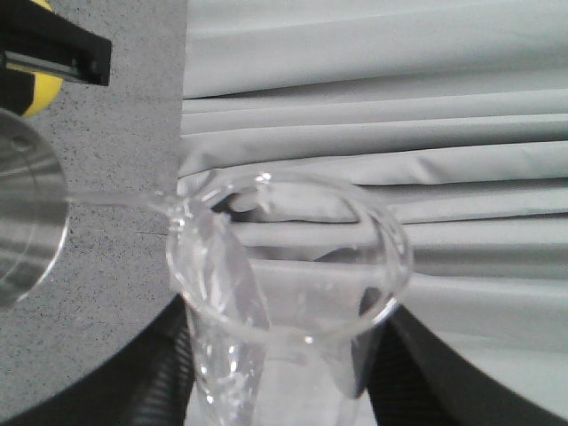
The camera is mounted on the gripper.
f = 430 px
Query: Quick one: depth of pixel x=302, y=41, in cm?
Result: 61.9 centimetres
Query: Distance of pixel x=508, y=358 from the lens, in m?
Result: 0.559 metres
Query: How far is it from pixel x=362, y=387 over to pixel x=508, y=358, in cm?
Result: 53.4 centimetres
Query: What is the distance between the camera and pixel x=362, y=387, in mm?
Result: 117 millimetres
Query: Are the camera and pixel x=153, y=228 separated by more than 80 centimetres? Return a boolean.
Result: false
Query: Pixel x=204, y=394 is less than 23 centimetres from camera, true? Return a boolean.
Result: true
